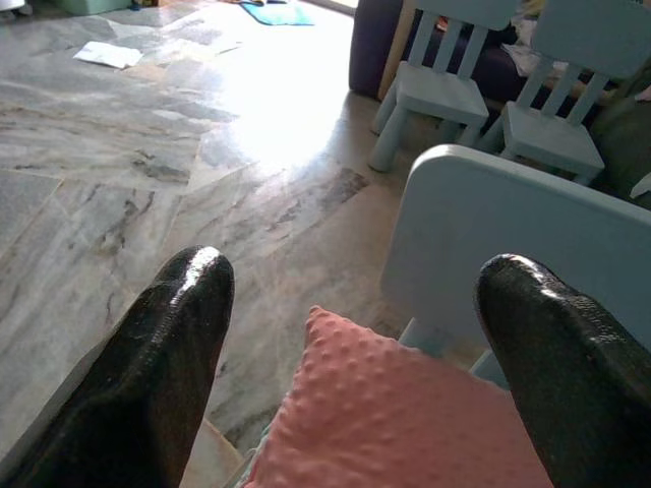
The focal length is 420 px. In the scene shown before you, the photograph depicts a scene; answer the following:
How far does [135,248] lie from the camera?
40.05 inches

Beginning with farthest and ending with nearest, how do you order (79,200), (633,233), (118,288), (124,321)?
(79,200) → (118,288) → (633,233) → (124,321)

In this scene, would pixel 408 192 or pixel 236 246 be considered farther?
pixel 236 246

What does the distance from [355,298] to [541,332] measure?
0.99 metres

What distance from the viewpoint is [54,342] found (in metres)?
0.82

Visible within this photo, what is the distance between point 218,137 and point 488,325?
1421 millimetres

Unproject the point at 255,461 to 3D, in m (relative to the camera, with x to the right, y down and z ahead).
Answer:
(-0.071, 0.208, 0.387)

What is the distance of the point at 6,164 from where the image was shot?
112.0 cm

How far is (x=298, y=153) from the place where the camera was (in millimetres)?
1443

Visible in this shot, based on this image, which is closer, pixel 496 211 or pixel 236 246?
pixel 496 211

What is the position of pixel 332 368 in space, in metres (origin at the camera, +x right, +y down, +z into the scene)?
(0.001, 0.127, 0.411)

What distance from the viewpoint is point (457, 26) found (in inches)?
55.27

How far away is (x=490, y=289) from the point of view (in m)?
0.10

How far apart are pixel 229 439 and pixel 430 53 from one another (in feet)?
4.60

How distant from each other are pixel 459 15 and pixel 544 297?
5.119 ft

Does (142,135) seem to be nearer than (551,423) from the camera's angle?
No

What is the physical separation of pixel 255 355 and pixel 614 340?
88.5cm

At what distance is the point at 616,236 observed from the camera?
0.34m

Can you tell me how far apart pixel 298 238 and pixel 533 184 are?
2.825 ft

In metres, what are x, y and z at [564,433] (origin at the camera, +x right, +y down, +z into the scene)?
(0.040, 0.033, 0.071)

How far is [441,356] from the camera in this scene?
18.70 inches

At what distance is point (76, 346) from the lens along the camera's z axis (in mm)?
826

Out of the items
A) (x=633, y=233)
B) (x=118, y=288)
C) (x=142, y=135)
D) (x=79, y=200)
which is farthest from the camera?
(x=142, y=135)
